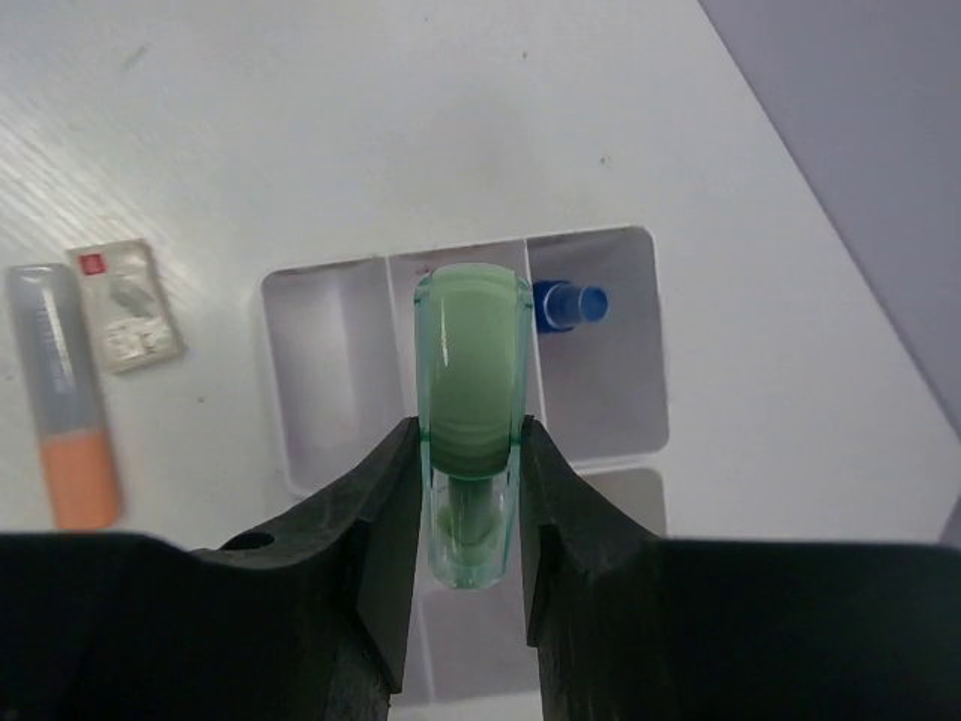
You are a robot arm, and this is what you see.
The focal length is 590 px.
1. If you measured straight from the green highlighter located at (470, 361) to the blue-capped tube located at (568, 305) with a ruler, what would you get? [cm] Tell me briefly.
Approximately 10.7 cm.
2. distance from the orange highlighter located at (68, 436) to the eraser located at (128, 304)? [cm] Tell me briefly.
About 6.1 cm, straight-line.
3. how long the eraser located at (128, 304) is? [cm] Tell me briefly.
Probably 5.4 cm.
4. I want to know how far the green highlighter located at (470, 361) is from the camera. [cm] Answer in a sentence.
The depth is 13.2 cm.
